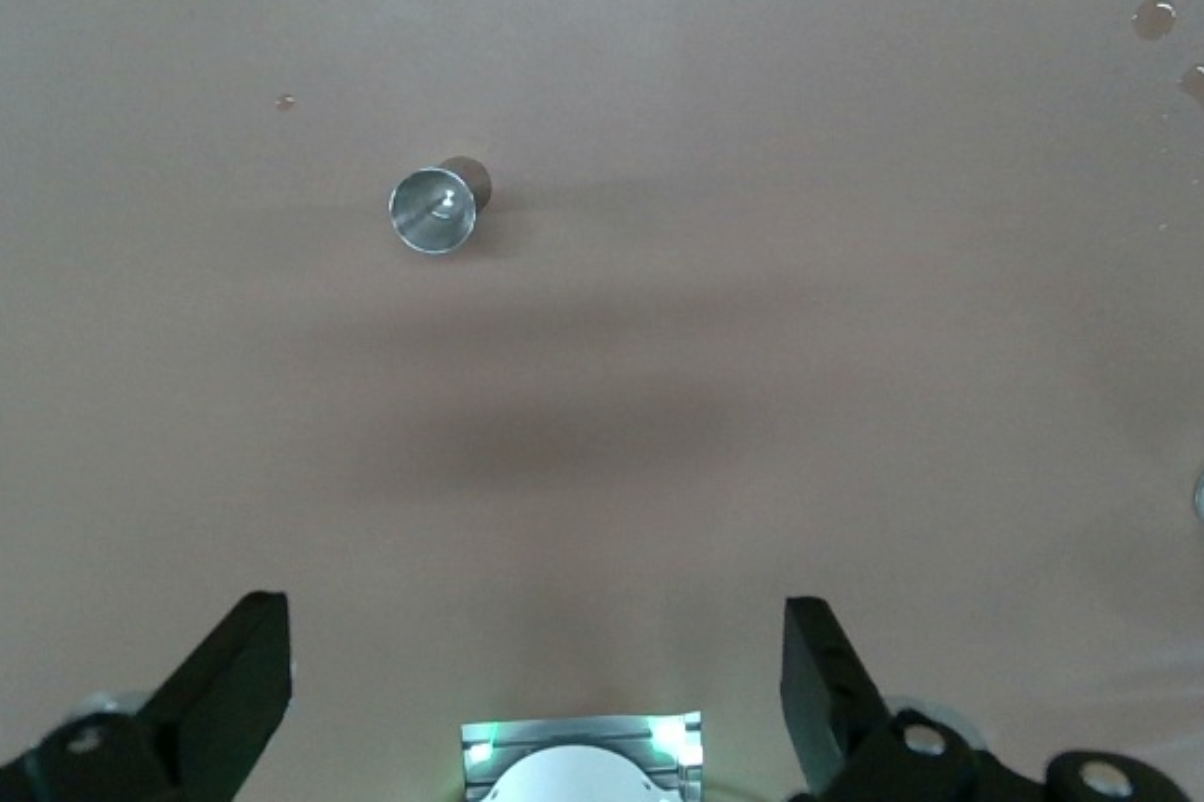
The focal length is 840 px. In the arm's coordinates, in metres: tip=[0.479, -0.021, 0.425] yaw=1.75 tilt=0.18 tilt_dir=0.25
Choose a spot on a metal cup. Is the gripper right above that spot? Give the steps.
Metal cup: pixel (435, 206)
Spot straight below the gripper: (569, 217)
Error right in the image ≈ -0.088 m
Error up in the image ≈ 0.014 m
Image right, in the arm's axes = (cos(yaw), sin(yaw)) = (cos(1.75), sin(1.75)) = (-0.178, 0.984)
Image up, in the arm's axes = (-sin(yaw), cos(yaw)) = (-0.984, -0.178)
Move = error right * image right + error up * image up = -0.088 * (-0.178, 0.984) + 0.014 * (-0.984, -0.178) = (0.002, -0.089) m
Goal = tip + move = (0.479, -0.021) + (0.002, -0.089) = (0.481, -0.110) m
Distance to move = sqrt(0.002^2 + (-0.089)^2) = 0.089 m
Lined up (within 0.02 m)? 0.089 >= 0.02, so no
